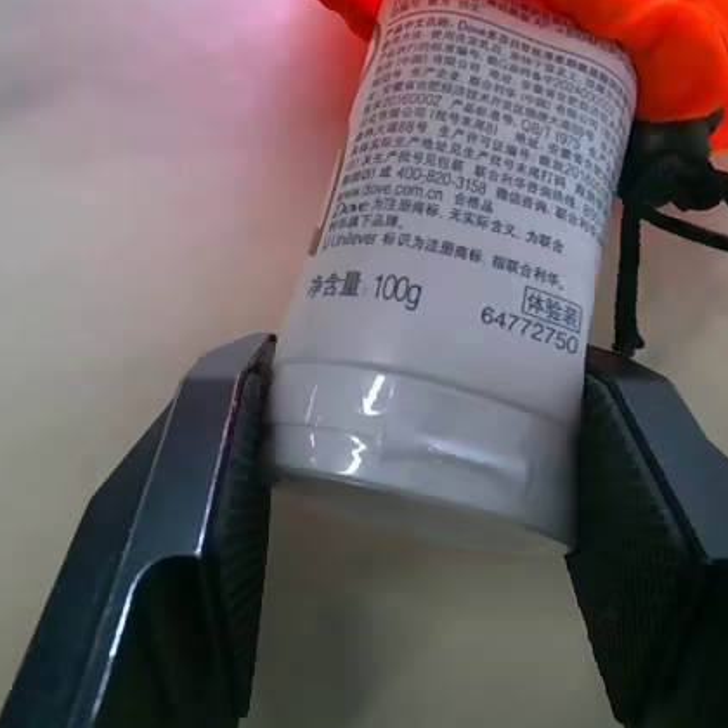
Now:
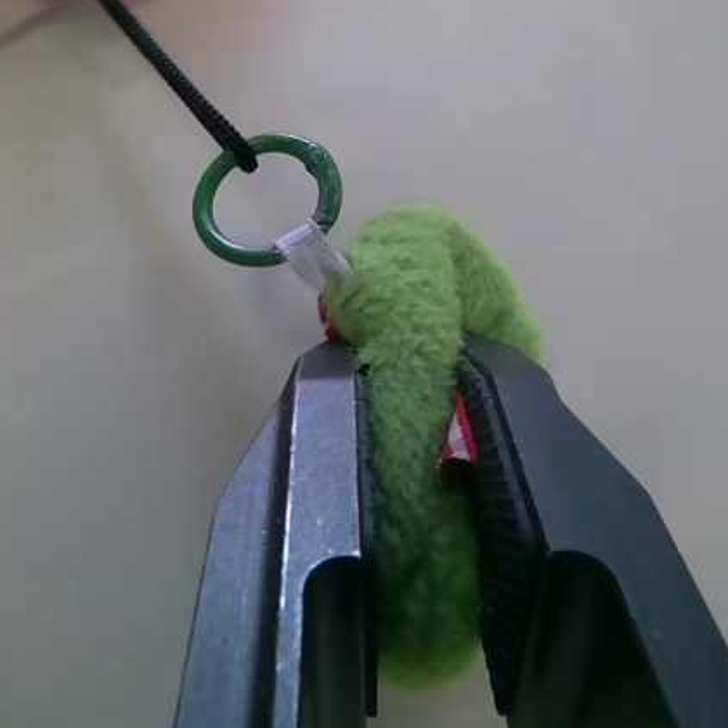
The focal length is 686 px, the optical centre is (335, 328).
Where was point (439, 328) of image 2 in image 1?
moved
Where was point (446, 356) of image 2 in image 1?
moved
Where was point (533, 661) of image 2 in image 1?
on the gripper
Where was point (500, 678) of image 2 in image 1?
on the gripper
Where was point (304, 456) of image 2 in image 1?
moved
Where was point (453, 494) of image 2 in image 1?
on the gripper
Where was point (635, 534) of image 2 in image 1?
on the gripper
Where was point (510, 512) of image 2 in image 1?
on the gripper
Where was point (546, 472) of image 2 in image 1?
on the gripper
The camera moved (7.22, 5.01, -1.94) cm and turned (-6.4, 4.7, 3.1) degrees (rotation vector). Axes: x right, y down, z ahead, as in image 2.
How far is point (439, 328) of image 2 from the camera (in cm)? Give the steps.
Same point in image 1: it moved, so can't triangulate
Estimated depth ≈ 8.2 cm
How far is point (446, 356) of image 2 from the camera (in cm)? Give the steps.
Same point in image 1: it moved, so can't triangulate
Estimated depth ≈ 8.0 cm
